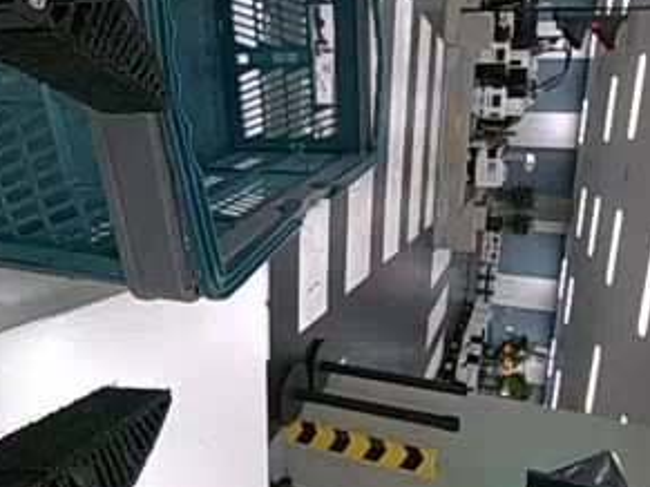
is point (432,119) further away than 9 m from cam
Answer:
no
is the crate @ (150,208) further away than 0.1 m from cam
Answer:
yes
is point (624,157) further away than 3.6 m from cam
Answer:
yes
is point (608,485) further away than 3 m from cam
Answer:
no
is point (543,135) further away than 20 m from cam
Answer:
no
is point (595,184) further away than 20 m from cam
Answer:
no
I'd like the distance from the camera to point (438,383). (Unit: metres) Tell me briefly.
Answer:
Estimated at 2.66 m.
